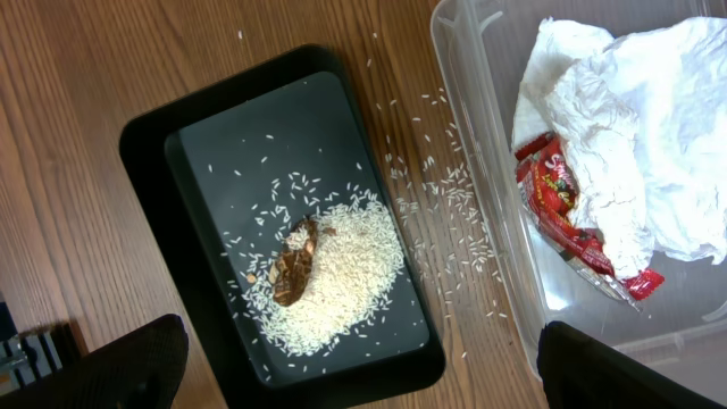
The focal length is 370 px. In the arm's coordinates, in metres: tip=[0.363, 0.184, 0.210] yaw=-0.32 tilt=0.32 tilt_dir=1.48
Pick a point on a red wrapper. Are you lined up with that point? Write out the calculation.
Red wrapper: pixel (546, 181)
Going straight down, the gripper lands at: (384, 210)
Offset right in the picture ~ 0.120 m
Offset up in the picture ~ 0.027 m
Picture right, in the arm's axes = (cos(yaw), sin(yaw)) = (cos(-0.32), sin(-0.32)) = (0.949, -0.315)
Picture up, in the arm's axes = (-sin(yaw), cos(yaw)) = (0.315, 0.949)
Move = offset right * picture right + offset up * picture up = 0.120 * (0.949, -0.315) + 0.027 * (0.315, 0.949) = (0.122, -0.012) m
New position = tip + move = (0.363, 0.184) + (0.122, -0.012) = (0.485, 0.172) m
Distance to move = sqrt(0.122**2 + (-0.012)**2) = 0.123 m
Lined up (within 0.02 m)? 0.123 >= 0.02, so no
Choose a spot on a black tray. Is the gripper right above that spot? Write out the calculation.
Black tray: pixel (289, 101)
Going straight down, the gripper lands at: (384, 210)
Offset right in the picture ~ -0.079 m
Offset up in the picture ~ 0.088 m
Picture right, in the arm's axes = (cos(yaw), sin(yaw)) = (cos(-0.32), sin(-0.32)) = (0.949, -0.315)
Picture up, in the arm's axes = (-sin(yaw), cos(yaw)) = (0.315, 0.949)
Move = offset right * picture right + offset up * picture up = -0.079 * (0.949, -0.315) + 0.088 * (0.315, 0.949) = (-0.047, 0.108) m
New position = tip + move = (0.363, 0.184) + (-0.047, 0.108) = (0.316, 0.292) m
Distance to move = sqrt((-0.047)**2 + 0.108**2) = 0.118 m
Lined up (within 0.02 m)? 0.118 >= 0.02, so no
